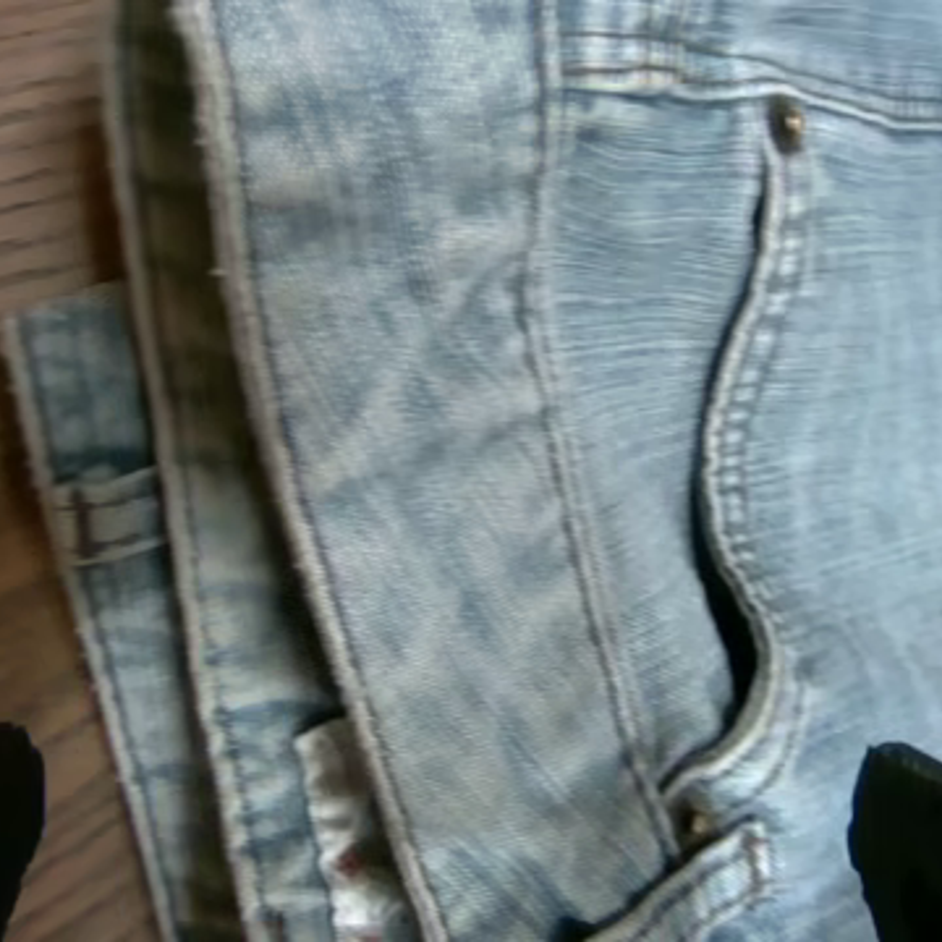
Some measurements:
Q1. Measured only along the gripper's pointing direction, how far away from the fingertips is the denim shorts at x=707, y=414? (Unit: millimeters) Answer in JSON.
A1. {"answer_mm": 70}

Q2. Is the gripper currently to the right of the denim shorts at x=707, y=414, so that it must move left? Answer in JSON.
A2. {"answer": false}

